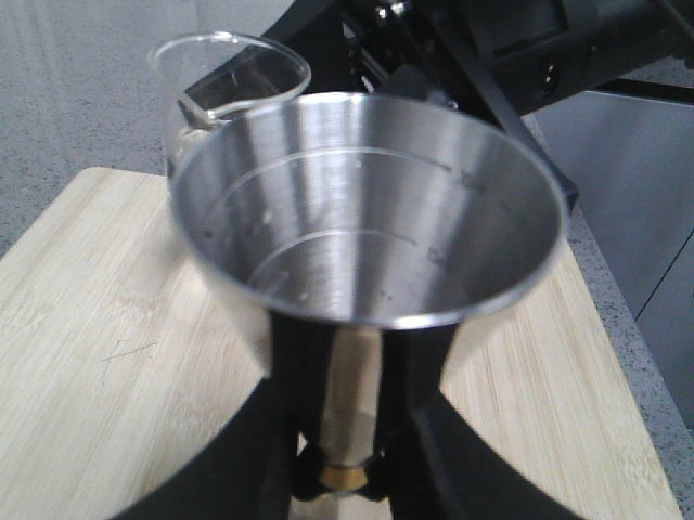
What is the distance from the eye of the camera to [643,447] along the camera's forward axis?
0.687 feet

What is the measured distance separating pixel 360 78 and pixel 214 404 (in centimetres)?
13.8

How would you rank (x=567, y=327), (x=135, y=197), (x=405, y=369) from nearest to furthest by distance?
(x=405, y=369)
(x=567, y=327)
(x=135, y=197)

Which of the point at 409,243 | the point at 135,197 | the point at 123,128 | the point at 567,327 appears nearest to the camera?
the point at 409,243

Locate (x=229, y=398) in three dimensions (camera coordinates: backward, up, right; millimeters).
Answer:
(-201, -60, -44)

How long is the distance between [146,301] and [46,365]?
0.149ft

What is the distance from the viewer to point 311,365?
6.9 cm

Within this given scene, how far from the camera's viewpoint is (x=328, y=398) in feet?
0.25

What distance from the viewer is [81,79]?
0.44 metres

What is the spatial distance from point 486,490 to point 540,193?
4.5cm

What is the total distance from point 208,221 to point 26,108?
0.38 meters

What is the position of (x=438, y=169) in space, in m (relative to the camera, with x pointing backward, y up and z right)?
(-0.102, 0.013, 0.017)

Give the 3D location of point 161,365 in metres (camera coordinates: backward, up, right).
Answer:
(-0.210, -0.050, -0.073)

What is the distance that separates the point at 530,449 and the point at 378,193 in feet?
0.47

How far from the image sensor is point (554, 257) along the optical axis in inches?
3.06

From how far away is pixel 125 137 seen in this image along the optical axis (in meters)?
0.38

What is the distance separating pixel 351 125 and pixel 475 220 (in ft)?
0.10

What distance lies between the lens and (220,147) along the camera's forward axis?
0.295 feet

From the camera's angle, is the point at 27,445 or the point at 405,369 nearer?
the point at 405,369

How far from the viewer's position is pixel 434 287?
0.12m

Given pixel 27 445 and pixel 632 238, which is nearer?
pixel 27 445

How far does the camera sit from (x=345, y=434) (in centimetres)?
8.7

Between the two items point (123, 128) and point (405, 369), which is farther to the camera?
point (123, 128)
